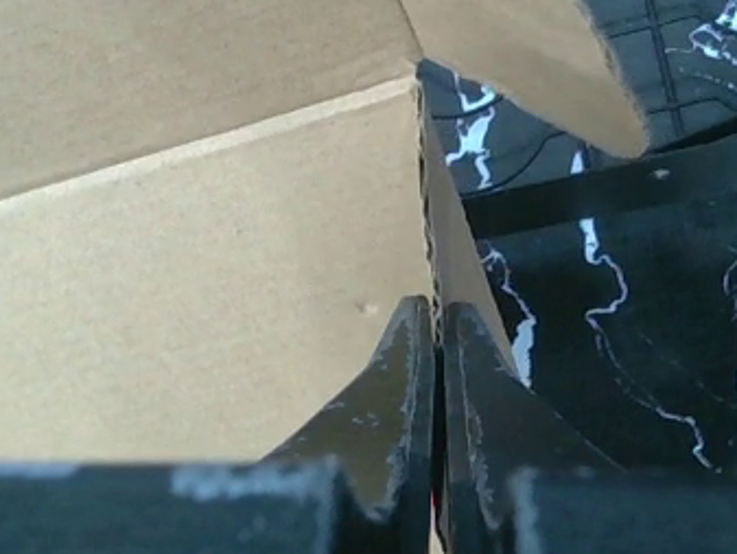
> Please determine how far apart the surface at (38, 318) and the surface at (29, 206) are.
about 0.029 m
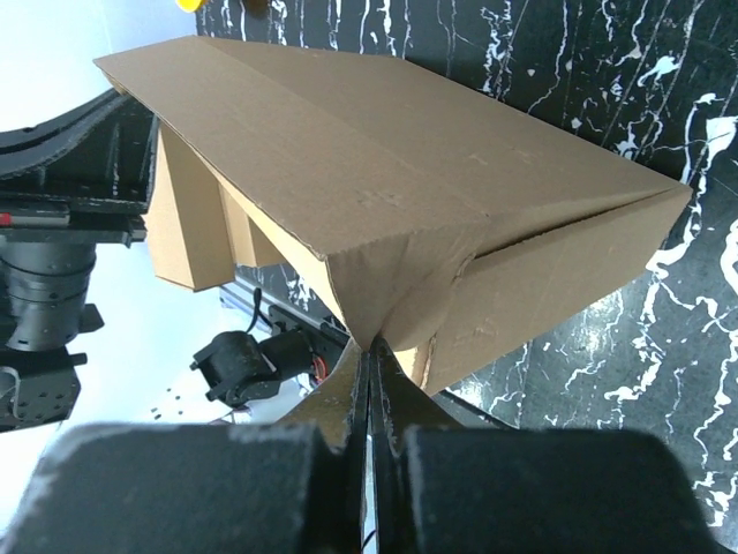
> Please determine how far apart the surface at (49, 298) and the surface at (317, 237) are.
about 0.280 m
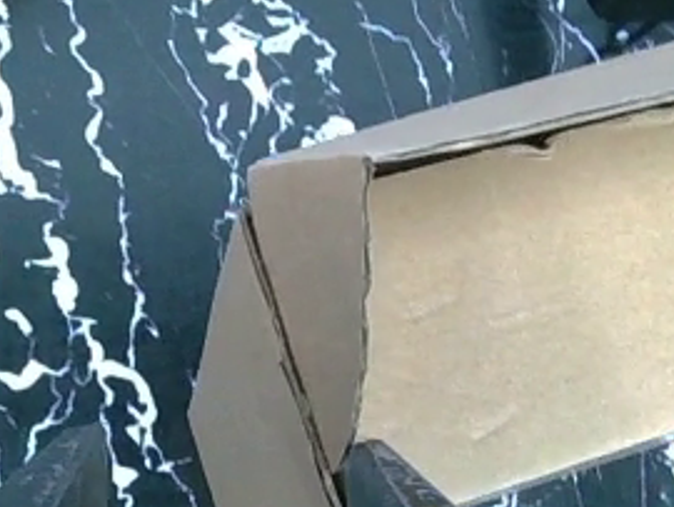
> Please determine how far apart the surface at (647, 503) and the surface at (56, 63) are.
about 0.277 m
